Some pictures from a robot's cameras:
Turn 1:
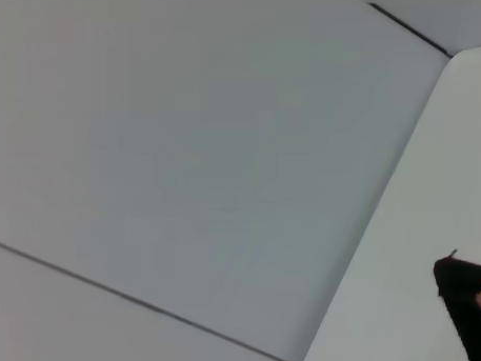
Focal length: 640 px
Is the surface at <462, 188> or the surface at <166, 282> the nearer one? the surface at <462, 188>
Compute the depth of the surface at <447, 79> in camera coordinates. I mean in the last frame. approx. 0.707 metres
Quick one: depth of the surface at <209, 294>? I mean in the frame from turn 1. approx. 0.695 metres
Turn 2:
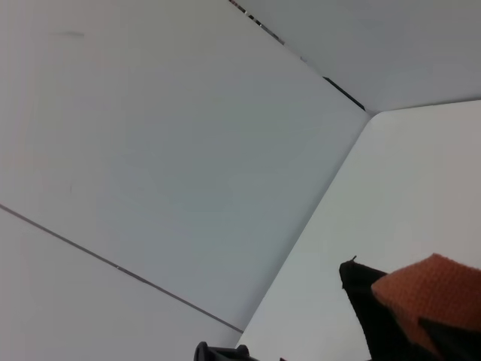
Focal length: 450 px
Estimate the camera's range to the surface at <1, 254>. approx. 0.590 metres
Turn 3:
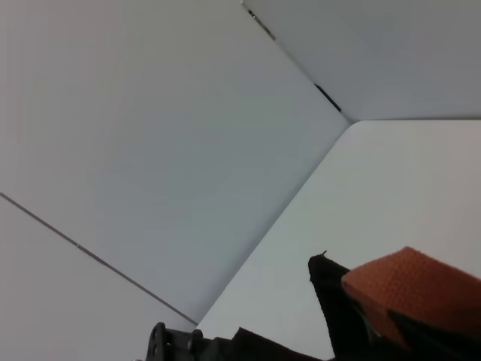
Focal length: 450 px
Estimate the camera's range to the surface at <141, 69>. approx. 0.617 metres
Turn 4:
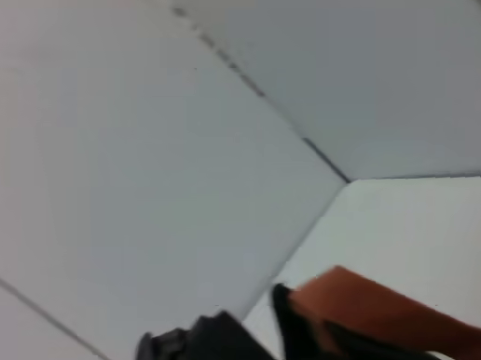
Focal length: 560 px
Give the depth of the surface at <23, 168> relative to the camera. approx. 0.690 metres
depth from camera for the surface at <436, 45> approx. 0.485 metres
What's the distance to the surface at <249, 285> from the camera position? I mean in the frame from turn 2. approx. 0.707 metres
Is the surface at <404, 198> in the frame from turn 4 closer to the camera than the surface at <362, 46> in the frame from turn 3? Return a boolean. false
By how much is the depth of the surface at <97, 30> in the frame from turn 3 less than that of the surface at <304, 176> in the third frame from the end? 0.127 metres
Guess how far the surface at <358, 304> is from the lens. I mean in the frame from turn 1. approx. 0.655 metres
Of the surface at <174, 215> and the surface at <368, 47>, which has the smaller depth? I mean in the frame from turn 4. the surface at <368, 47>
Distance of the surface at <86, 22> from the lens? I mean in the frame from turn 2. approx. 0.598 metres
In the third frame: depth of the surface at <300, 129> approx. 0.718 metres
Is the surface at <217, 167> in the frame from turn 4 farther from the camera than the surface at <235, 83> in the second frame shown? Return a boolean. true
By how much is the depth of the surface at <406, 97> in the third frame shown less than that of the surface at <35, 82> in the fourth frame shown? 0.110 metres
